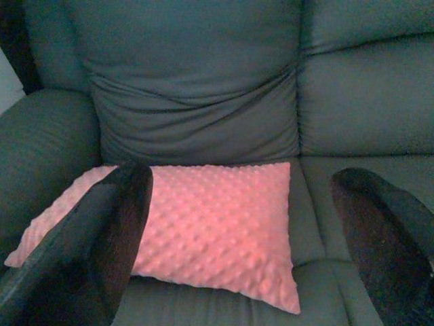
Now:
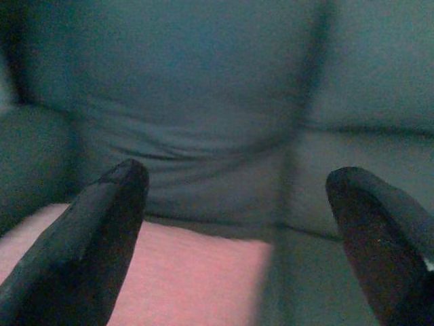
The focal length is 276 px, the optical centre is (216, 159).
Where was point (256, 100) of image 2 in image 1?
[254, 34]
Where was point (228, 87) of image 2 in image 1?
[225, 25]
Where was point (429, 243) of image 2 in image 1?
on the gripper
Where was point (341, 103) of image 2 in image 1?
[338, 20]
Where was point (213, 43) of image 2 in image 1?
out of view
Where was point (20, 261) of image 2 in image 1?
on the gripper
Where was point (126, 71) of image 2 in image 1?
[125, 32]
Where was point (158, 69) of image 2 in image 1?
[155, 22]
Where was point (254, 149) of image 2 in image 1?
[261, 84]
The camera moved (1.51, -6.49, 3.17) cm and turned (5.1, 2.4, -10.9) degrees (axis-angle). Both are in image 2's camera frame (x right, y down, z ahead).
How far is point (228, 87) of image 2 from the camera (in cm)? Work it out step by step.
Match in image 1: (225, 25)
Lens distortion: small
Corrected for the turn = (225, 25) rotated by (-5.1, -2.4, 10.9) degrees = (235, 57)
Shift in y = 57 − 87 = -30 px
Pixels from centre = 57 − 159 = -102 px
Depth = (focal length × move down − pixels from centre × move ahead) ÷ shift = (276 × (-6.49) − (-102) × 3.17) ÷ (-30) = (-1791.24 − (-323.34)) ÷ (-30) = -1467.9 ÷ (-30) = 48.9 cm
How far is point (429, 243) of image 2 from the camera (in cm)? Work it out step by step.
Match in image 1: it moves with the camera, so can't triangulate
Depth ≈ 5.9 cm
